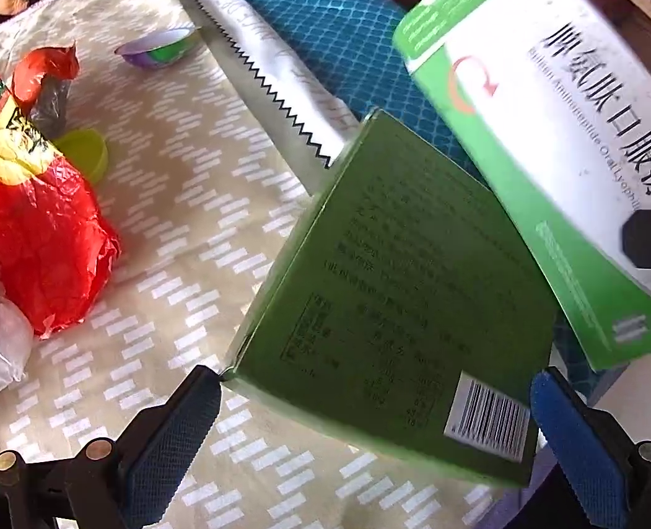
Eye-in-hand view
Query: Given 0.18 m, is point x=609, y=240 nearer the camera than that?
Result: Yes.
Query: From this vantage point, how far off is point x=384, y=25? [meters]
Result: 0.294 m.
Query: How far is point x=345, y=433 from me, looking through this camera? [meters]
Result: 0.085 m.
